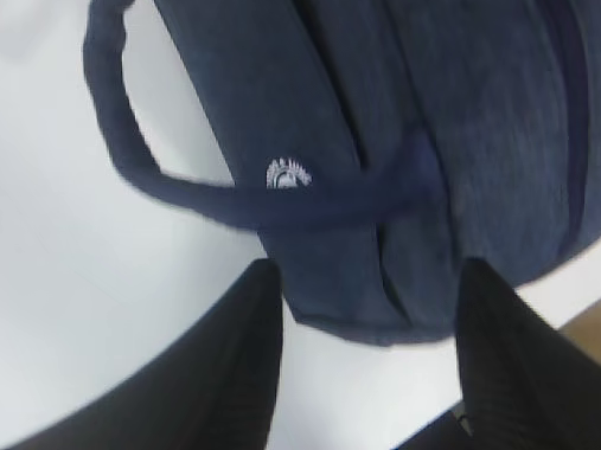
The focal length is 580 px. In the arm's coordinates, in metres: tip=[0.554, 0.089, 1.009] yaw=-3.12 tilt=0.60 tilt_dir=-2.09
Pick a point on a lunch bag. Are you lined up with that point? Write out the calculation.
Lunch bag: pixel (427, 62)
Going straight down, the gripper lands at: (237, 254)
Offset right in the image ≈ 0.031 m
Offset up in the image ≈ 0.064 m
Image right, in the arm's axes = (cos(yaw), sin(yaw)) = (cos(-3.12), sin(-3.12)) = (-1.000, -0.022)
Image up, in the arm's axes = (-sin(yaw), cos(yaw)) = (0.022, -1.000)
Move = offset right · image right + offset up · image up = 0.031 · (-1.000, -0.022) + 0.064 · (0.022, -1.000) = (-0.030, -0.065) m
New position = tip + move = (0.554, 0.089) + (-0.030, -0.065) = (0.524, 0.024) m
Distance to move = √((-0.030)² + (-0.065)²) = 0.072 m
Lined up (within 0.02 m)? 0.072 ≥ 0.02, so no
